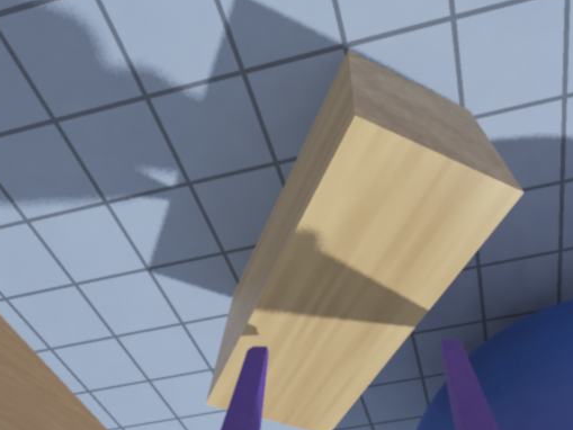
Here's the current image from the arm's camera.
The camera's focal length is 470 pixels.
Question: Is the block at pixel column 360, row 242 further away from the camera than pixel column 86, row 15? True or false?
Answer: false

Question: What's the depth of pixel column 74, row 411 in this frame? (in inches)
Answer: In camera coordinates, pixel column 74, row 411 has a depth of 68.7 in.

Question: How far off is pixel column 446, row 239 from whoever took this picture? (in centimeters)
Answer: Relative to the camera, pixel column 446, row 239 sits at a depth of 10.9 cm.

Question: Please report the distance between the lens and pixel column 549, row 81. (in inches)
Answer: Pixel column 549, row 81 has a depth from the camera of 5.3 in.

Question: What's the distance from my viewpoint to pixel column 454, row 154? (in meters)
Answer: Seen from the camera, pixel column 454, row 154 lies at a depth of 0.101 m.

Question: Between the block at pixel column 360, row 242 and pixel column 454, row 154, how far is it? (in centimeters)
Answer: Between pixel column 454, row 154 and the block at pixel column 360, row 242, the distance is 3.0 cm.

